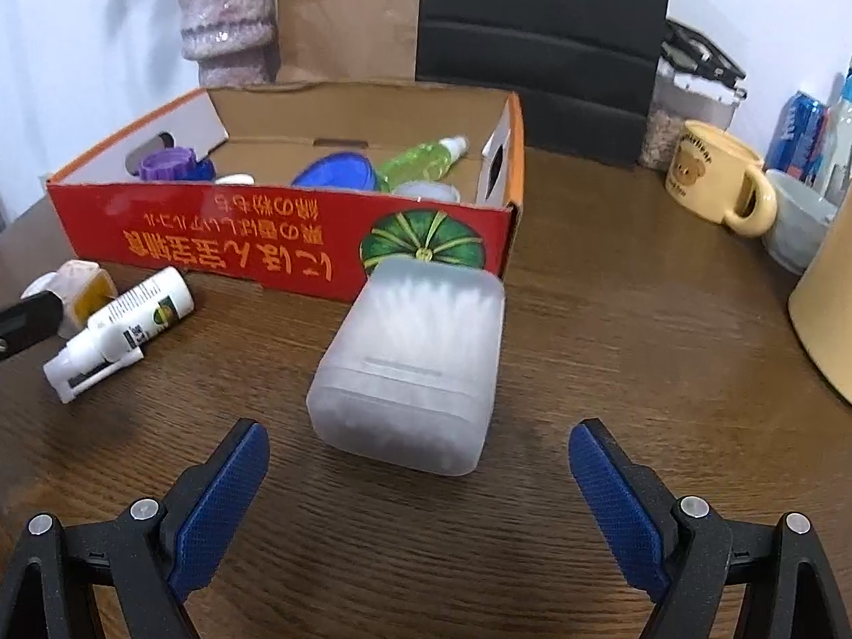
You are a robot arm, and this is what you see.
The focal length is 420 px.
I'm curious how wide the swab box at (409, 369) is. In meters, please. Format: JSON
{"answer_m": 0.064}

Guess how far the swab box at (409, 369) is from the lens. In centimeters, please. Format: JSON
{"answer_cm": 14.5}

